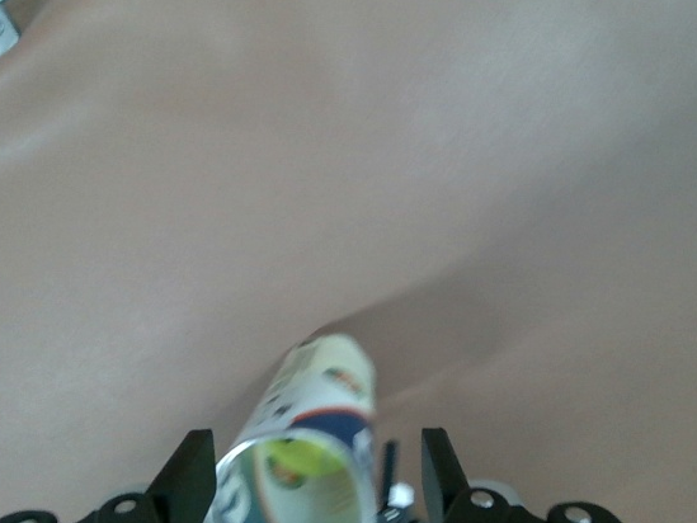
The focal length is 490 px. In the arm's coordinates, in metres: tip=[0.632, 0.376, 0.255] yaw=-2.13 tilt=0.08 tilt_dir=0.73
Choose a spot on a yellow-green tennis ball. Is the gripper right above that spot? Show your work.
Yellow-green tennis ball: at (302, 457)
Where the gripper would land: (357, 311)
Gap right in the picture ~ -0.021 m
Gap up in the picture ~ -0.051 m
Picture right, in the arm's axes = (cos(yaw), sin(yaw)) = (cos(-2.13), sin(-2.13)) = (-0.531, -0.848)
Picture up, in the arm's axes = (-sin(yaw), cos(yaw)) = (0.848, -0.531)
Move = gap right * picture right + gap up * picture up = -0.021 * (-0.531, -0.848) + (-0.051) * (0.848, -0.531) = (-0.032, 0.045) m
Goal = tip + move = (0.632, 0.376) + (-0.032, 0.045) = (0.600, 0.421) m
Distance to move = sqrt((-0.032)**2 + 0.045**2) = 0.055 m
Lined up (within 0.02 m)? 0.055 >= 0.02, so no
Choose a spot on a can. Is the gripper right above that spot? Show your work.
Can: at (293, 508)
Where the gripper would land: (357, 311)
Gap right in the picture ~ -0.023 m
Gap up in the picture ~ -0.069 m
Picture right, in the arm's axes = (cos(yaw), sin(yaw)) = (cos(-2.13), sin(-2.13)) = (-0.531, -0.848)
Picture up, in the arm's axes = (-sin(yaw), cos(yaw)) = (0.848, -0.531)
Move = gap right * picture right + gap up * picture up = -0.023 * (-0.531, -0.848) + (-0.069) * (0.848, -0.531) = (-0.046, 0.056) m
Goal = tip + move = (0.632, 0.376) + (-0.046, 0.056) = (0.586, 0.432) m
Distance to move = sqrt((-0.046)**2 + 0.056**2) = 0.072 m
Lined up (within 0.02 m)? 0.072 >= 0.02, so no
